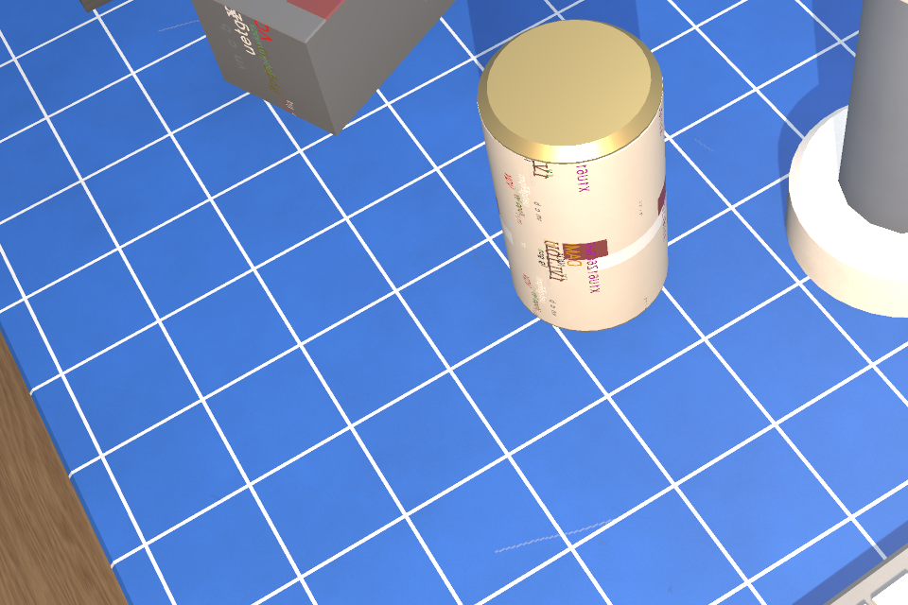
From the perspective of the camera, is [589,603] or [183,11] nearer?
[589,603]

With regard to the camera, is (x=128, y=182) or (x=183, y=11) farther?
(x=183, y=11)

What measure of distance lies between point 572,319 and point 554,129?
0.360ft

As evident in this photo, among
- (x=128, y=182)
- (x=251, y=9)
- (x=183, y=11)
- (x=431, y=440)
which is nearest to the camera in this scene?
(x=431, y=440)

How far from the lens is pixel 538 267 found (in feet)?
1.844

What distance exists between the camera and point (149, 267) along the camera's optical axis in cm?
64.7

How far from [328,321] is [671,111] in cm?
18.2

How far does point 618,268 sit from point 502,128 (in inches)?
3.33

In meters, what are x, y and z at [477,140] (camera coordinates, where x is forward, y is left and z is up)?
(0.659, -0.011, 0.074)

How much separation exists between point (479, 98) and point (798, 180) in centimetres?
14.6

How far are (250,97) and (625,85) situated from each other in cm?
24.5

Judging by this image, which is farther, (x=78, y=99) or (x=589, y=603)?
(x=78, y=99)

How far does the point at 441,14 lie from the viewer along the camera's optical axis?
701 mm

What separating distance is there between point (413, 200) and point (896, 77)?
0.755 ft

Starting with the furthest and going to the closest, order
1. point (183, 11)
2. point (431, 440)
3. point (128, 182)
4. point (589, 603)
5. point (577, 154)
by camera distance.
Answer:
point (183, 11)
point (128, 182)
point (431, 440)
point (589, 603)
point (577, 154)

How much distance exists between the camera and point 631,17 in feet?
2.249

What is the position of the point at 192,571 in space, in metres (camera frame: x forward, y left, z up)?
(0.565, 0.102, -0.105)

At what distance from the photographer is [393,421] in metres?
0.588

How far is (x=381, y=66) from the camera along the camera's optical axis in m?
0.677

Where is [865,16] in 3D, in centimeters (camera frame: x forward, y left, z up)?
(49.2, -14.0, 9.7)

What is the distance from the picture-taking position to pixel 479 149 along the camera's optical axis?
65.6 cm

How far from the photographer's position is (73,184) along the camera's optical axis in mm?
679

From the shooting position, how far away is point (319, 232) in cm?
64.4
